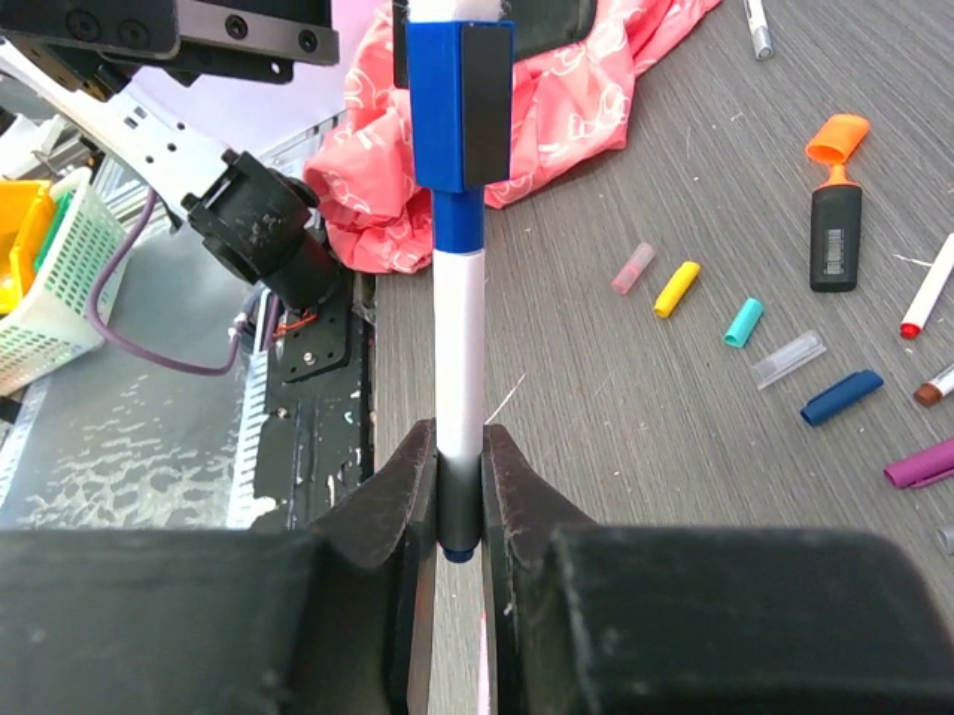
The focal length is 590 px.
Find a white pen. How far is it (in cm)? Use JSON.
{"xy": [913, 323], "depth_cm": 31.5}
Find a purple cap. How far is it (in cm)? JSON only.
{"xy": [932, 465], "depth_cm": 27.8}
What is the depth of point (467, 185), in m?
0.089
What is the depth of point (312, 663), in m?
0.038
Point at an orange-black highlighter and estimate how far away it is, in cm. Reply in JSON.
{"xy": [836, 200], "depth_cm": 36.3}
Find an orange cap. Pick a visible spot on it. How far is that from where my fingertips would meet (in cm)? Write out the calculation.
Where the fingertips would meet: at (460, 434), depth ≈ 14.9 cm
Orange cap: at (842, 133), depth ≈ 38.8 cm
Ahead = object depth − fingertip depth = 38.8 − 14.9 = 23.9 cm
Right of the fingertips ≈ 25.3 cm
Down from the fingertips ≈ -17.3 cm
Distance = √(ahead² + right² + down²) = √(23.9² + 25.3² + (-17.3)²) = 38.9 cm
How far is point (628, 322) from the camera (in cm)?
40.4
